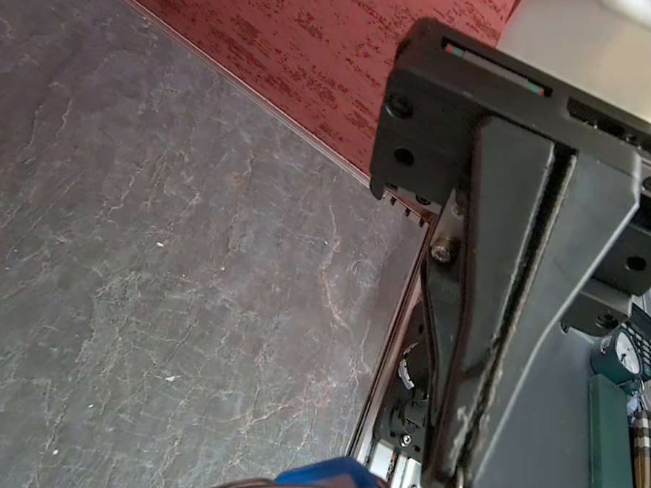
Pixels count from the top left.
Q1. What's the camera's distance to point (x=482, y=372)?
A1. 101 millimetres

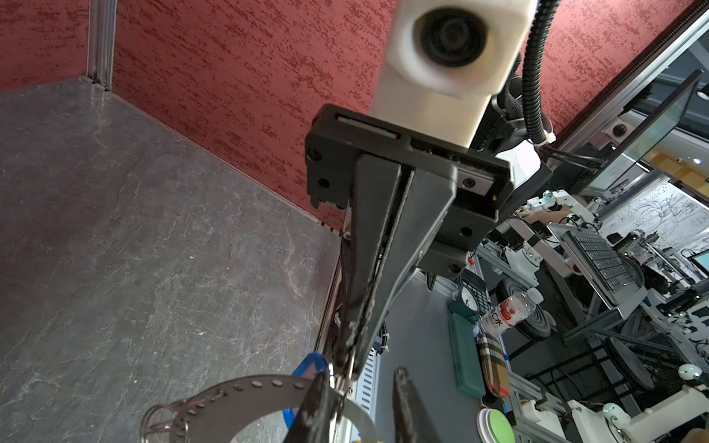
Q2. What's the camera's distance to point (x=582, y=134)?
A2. 629 millimetres

